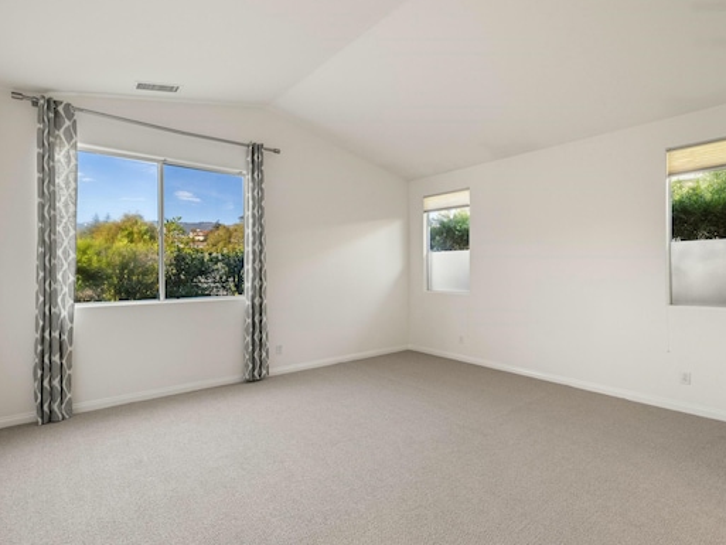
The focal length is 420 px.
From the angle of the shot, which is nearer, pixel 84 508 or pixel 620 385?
pixel 84 508

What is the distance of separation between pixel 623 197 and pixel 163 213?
184 inches

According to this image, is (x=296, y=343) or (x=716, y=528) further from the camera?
(x=296, y=343)

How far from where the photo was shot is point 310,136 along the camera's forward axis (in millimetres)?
5605

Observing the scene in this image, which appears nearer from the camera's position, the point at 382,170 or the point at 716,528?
the point at 716,528

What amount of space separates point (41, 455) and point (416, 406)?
9.58 ft

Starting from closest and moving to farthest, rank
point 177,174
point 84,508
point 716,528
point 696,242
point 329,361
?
point 716,528, point 84,508, point 696,242, point 177,174, point 329,361

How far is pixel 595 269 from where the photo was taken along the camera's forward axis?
4.34 meters

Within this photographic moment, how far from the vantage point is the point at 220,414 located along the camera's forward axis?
3.85m

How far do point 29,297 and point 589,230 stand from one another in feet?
17.6

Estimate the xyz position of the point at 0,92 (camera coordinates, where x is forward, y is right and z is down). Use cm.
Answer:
(365, -300, -149)

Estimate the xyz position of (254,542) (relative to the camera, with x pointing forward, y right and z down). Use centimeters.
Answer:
(200, -52, 129)

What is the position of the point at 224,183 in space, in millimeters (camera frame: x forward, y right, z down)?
(4974, -1600, -1031)

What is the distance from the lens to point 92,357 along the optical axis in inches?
159

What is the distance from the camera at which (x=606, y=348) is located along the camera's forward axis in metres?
4.24

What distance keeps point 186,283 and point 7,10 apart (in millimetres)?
2663

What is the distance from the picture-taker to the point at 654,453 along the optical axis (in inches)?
111

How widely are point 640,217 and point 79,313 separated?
5365 mm

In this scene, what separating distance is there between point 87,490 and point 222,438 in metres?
0.93

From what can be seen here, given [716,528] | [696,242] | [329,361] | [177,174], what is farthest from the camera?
[329,361]

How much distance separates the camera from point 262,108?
5.15m

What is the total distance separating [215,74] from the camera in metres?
3.91

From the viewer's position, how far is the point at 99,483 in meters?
2.62
